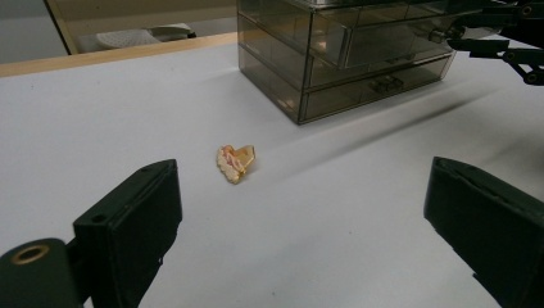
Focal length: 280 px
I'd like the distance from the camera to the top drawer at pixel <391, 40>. ~25.5 centimeters
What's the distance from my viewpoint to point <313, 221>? ~19.3 centimeters
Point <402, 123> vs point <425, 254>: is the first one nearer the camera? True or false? false
